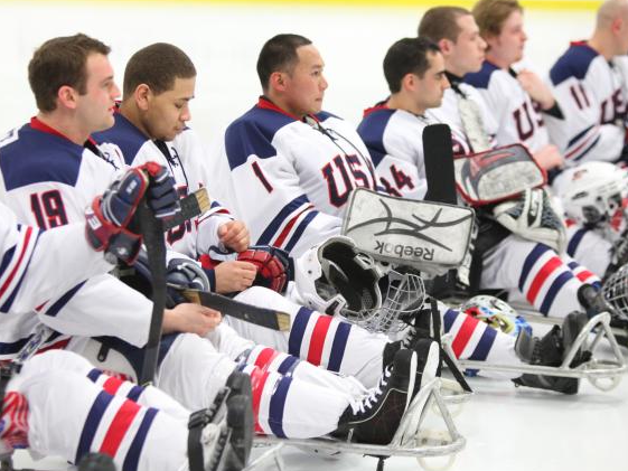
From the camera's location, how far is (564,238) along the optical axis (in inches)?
389

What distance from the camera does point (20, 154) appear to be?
6.58 metres

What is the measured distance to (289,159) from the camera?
8.69 metres

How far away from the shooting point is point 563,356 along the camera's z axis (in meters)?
8.62

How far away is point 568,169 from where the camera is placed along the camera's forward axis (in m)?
11.6

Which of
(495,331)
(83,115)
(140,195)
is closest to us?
(140,195)

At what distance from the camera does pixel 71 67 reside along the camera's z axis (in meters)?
6.68

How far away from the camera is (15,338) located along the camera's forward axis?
655 cm

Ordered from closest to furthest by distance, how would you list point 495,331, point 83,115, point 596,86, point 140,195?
point 140,195 → point 83,115 → point 495,331 → point 596,86

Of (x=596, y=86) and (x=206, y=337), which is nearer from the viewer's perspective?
(x=206, y=337)

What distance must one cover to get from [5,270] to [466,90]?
5459 millimetres

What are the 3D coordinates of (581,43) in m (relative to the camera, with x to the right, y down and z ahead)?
(1.31, -0.94, 13.46)

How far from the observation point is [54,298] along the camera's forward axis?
242 inches

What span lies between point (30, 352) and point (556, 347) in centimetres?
301

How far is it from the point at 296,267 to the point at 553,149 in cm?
415

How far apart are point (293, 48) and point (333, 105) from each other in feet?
30.0

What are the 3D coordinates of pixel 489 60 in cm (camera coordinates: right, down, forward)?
(77, -77, 1203)

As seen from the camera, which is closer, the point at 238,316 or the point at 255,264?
the point at 238,316

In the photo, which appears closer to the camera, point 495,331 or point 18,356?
point 18,356

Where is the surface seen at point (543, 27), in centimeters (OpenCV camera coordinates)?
(211, -192, 2529)

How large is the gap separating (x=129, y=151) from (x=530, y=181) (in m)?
2.53

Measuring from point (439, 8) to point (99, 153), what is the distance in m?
4.73

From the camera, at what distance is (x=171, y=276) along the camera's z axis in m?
6.77
